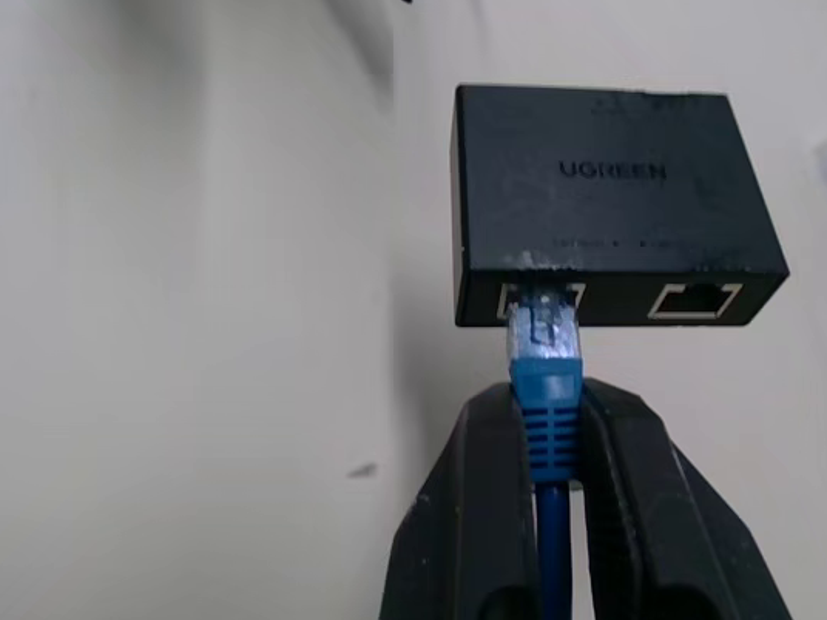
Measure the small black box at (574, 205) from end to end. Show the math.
Actual span ≈ 5.5 cm
Edge pixels: (454, 205), (764, 205)
Span in pixels = 764 − 454 = 310 px
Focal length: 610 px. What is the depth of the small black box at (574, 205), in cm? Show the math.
Distance = focal length × actual span ÷ span in pixels = 610 × 5.5 ÷ 310 = 10.8 cm
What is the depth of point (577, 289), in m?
0.099
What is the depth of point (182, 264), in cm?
13.7
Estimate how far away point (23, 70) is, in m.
0.137
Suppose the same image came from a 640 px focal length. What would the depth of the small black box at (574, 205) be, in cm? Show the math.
Distance = focal length × actual span ÷ span in pixels = 640 × 5.5 ÷ 310 = 11.4 cm
